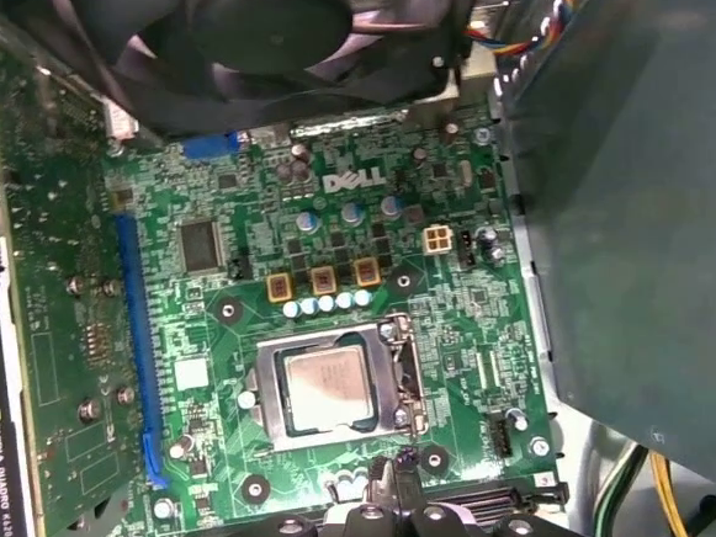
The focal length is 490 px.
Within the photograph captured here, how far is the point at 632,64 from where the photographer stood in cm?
11.9

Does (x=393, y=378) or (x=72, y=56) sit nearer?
(x=72, y=56)

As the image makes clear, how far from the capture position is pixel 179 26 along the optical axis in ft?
0.400

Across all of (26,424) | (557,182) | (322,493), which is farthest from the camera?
(322,493)

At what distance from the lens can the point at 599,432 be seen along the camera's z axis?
208mm

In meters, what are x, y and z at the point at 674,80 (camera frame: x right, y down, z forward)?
(0.069, -0.041, 0.105)

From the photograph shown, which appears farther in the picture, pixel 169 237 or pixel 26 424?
pixel 169 237

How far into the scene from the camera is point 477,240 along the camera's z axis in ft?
0.676

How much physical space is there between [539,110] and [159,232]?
16.2 centimetres

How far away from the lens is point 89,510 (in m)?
0.157

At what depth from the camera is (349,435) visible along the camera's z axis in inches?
7.77

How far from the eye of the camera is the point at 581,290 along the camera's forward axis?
17.2 cm

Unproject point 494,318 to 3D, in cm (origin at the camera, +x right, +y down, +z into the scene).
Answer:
(5.7, 2.1, 20.5)

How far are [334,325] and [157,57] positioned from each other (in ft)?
0.383

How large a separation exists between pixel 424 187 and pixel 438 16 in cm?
8.8

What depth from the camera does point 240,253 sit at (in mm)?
209

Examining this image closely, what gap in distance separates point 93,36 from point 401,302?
14.0 centimetres

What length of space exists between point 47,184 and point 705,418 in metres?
0.199

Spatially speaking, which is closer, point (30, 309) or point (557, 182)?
point (30, 309)

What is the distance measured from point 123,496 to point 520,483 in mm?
154

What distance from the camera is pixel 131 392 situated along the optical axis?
181 millimetres

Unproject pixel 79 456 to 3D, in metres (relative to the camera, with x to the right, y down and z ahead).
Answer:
(-0.087, 0.059, 0.151)

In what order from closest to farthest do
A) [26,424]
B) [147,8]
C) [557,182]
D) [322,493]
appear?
[147,8]
[26,424]
[557,182]
[322,493]
